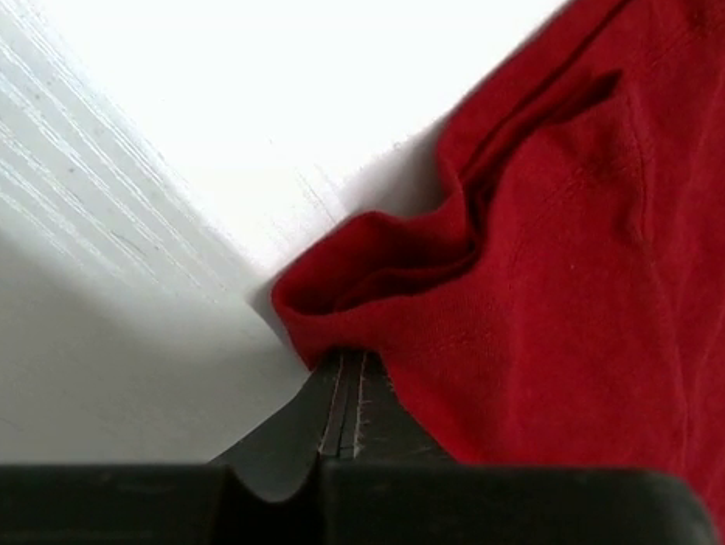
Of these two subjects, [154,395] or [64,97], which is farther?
[154,395]

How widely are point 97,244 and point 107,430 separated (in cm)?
4.0

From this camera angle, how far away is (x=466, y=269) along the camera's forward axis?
144mm

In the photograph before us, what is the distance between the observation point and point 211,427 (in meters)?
0.137

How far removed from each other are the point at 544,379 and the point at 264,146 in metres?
0.113

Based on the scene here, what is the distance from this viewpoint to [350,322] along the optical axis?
13.6 centimetres

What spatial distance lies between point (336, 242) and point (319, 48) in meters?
0.040

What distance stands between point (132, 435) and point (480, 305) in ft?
0.275

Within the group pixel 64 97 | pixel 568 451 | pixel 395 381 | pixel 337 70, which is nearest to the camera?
pixel 64 97

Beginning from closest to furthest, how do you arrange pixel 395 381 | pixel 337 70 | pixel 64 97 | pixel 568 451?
pixel 64 97 → pixel 337 70 → pixel 395 381 → pixel 568 451

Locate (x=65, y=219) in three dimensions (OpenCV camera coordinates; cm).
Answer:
(-5.2, -0.9, 10.8)

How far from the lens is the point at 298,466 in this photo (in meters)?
0.078

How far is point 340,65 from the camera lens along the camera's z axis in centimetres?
12.3

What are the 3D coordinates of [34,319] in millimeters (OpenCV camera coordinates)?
(-59, 8, 111)

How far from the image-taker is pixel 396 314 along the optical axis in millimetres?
139

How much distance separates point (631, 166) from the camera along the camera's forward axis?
0.542 ft

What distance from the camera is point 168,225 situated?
11.7 cm

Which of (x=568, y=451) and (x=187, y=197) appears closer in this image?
(x=187, y=197)

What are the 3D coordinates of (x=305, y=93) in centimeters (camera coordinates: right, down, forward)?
(-1.1, -3.5, 12.1)

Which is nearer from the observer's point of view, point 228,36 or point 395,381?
point 228,36

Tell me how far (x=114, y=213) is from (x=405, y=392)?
7.9cm

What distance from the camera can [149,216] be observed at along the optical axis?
0.115m
